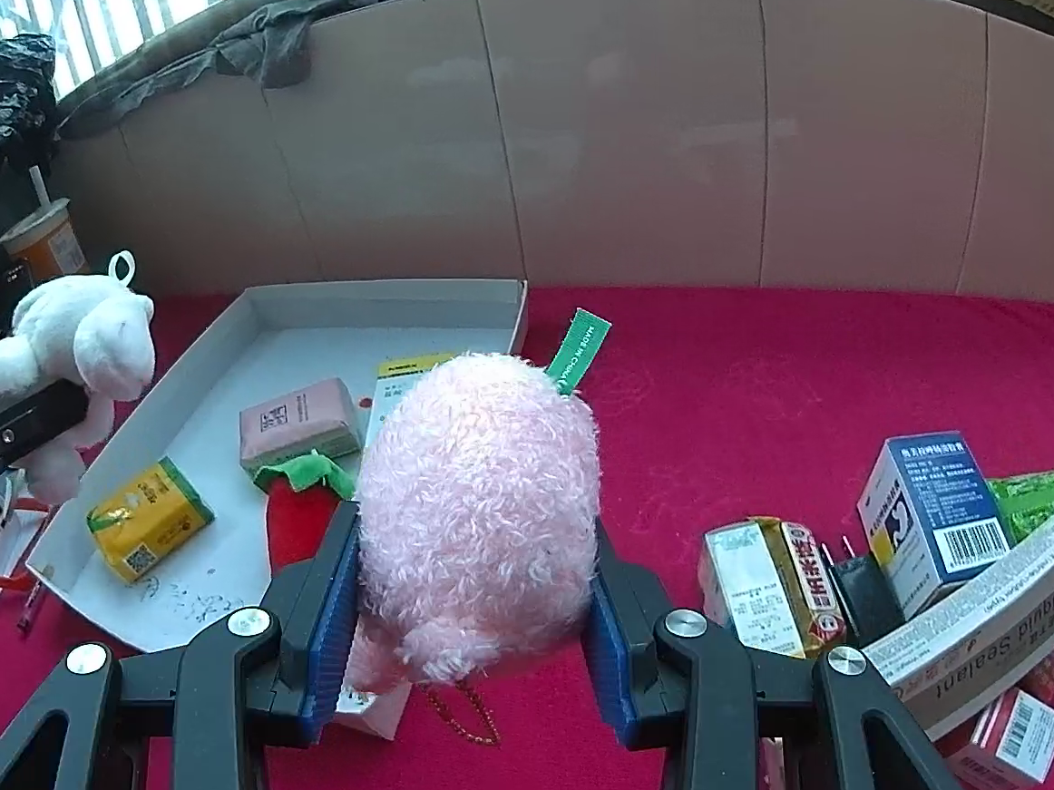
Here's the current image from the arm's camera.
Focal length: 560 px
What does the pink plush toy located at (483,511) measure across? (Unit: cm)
The pink plush toy located at (483,511): about 4.2 cm.
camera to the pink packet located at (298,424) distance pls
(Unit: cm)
Looks like 32.0 cm.
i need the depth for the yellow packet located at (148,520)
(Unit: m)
The yellow packet located at (148,520) sits about 0.283 m away.
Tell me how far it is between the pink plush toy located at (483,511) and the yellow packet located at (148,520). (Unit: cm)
~27.5 cm
